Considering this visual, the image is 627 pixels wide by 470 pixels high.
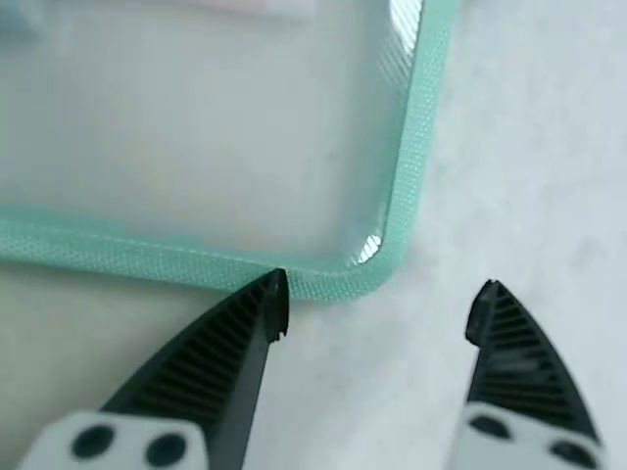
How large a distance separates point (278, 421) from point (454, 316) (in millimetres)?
73

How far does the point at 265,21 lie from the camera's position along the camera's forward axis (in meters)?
0.16

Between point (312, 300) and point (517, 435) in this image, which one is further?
point (312, 300)

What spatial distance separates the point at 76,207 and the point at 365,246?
0.10 m

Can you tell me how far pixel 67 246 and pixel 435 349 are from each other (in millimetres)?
130

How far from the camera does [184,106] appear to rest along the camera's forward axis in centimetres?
15.6

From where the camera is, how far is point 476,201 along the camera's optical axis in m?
0.16

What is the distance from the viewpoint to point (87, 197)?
0.493 feet

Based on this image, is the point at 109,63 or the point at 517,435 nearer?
the point at 517,435

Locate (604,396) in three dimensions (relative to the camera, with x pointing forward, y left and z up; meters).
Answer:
(0.165, -0.105, -0.060)

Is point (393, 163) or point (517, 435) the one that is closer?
point (517, 435)

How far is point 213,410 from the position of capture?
85 millimetres

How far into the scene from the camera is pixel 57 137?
0.493ft

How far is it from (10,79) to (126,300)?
0.279 ft

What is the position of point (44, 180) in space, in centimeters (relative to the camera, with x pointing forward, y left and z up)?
(14.9, 9.4, 1.8)

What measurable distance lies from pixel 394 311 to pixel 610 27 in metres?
0.15

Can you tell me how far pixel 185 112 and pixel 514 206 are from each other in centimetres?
12.7

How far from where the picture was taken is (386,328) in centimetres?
15.7

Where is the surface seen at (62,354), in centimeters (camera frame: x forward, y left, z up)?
(14.7, 8.7, -4.0)

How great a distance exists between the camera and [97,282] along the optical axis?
0.491 ft

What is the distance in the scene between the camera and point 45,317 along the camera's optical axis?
0.15 metres
